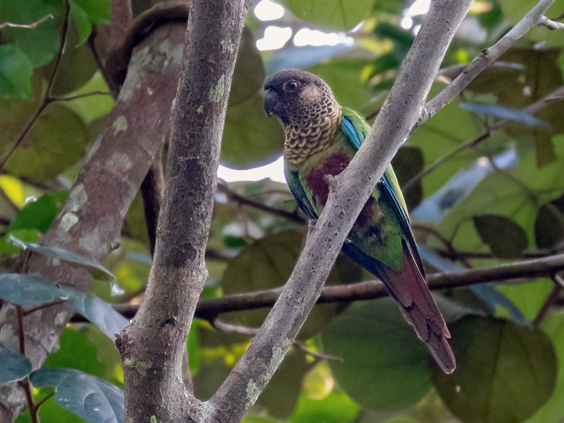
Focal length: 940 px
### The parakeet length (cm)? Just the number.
21.5

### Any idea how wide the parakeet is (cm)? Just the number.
5.7

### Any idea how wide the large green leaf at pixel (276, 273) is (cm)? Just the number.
9.6

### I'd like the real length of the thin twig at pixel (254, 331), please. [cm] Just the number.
8.9

